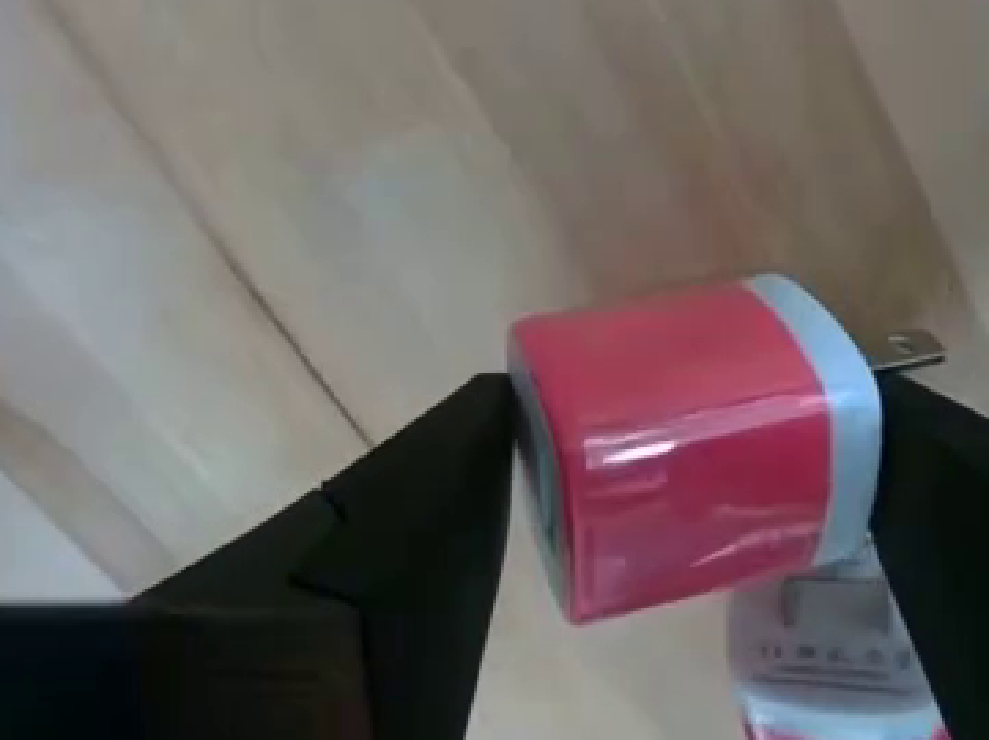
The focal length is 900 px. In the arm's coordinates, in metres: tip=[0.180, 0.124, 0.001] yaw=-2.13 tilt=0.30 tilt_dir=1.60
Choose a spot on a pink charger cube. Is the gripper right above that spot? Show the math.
Pink charger cube: pixel (691, 442)
Going straight down, the gripper lands at: (706, 420)
Gap right in the image ≈ 0.002 m
Gap up in the image ≈ 0.014 m (measured parallel to the ground, though from here the point appears below the landing spot)
Image right, in the arm's axes = (cos(yaw), sin(yaw)) = (cos(-2.13), sin(-2.13)) = (-0.531, -0.848)
Image up, in the arm's axes = (-sin(yaw), cos(yaw)) = (0.848, -0.531)
Move = gap right * image right + gap up * image up = 0.002 * (-0.531, -0.848) + 0.014 * (0.848, -0.531) = (0.011, -0.009) m
New position = tip + move = (0.180, 0.124) + (0.011, -0.009) = (0.191, 0.115) m
Length of the move = sqrt(0.011^2 + (-0.009)^2) = 0.014 m
Lined up (within 0.02 m)? 0.014 < 0.02, so yes
